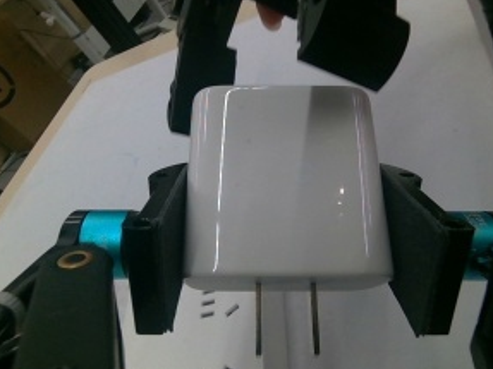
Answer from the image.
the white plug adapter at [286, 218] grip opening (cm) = 5
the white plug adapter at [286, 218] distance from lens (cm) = 9
